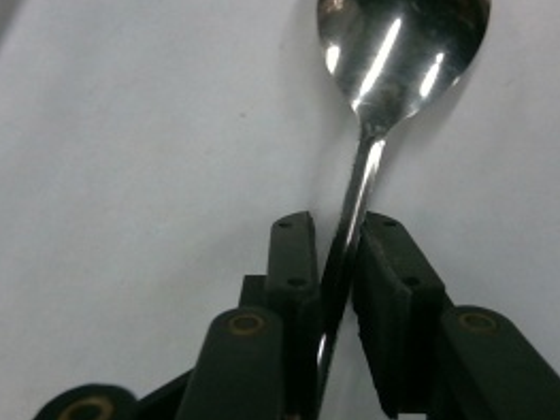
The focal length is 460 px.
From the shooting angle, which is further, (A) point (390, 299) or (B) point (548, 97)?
(B) point (548, 97)

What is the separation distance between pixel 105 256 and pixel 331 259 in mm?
56

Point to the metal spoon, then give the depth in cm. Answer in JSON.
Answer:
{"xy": [375, 122], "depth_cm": 8.4}

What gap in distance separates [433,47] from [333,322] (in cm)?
5.5

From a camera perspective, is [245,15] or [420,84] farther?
[245,15]

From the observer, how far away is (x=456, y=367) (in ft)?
0.194

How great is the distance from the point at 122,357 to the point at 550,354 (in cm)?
10.3

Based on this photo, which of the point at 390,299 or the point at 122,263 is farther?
the point at 122,263

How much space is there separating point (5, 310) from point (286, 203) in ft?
0.238

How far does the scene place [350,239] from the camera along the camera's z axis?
90mm

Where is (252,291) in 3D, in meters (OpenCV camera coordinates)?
(-0.005, 0.014, 0.083)

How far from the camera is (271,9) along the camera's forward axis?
0.109 metres

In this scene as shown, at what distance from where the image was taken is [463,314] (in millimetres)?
68

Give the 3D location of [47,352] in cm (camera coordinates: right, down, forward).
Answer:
(-5.6, 3.4, 11.2)

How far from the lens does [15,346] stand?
0.113m

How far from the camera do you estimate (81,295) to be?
0.112 meters

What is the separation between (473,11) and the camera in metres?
0.083

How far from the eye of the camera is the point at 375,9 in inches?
3.22
